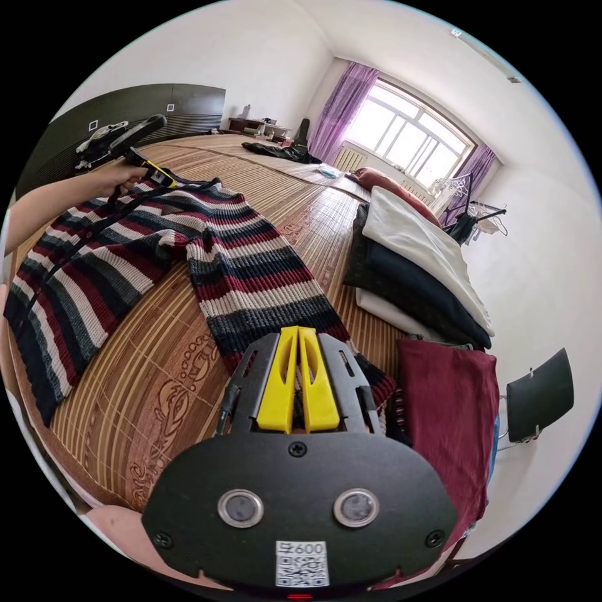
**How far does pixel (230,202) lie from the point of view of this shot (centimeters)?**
It's 38.1 centimeters away.

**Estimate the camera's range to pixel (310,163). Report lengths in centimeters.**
Roughly 106.4 centimeters.

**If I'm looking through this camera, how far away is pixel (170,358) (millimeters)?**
That's 174 millimeters.

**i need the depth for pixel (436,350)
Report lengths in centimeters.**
Around 24.8 centimeters.

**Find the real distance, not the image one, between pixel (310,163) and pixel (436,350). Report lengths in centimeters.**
It's about 142.9 centimeters.

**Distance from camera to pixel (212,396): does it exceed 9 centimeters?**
Yes.

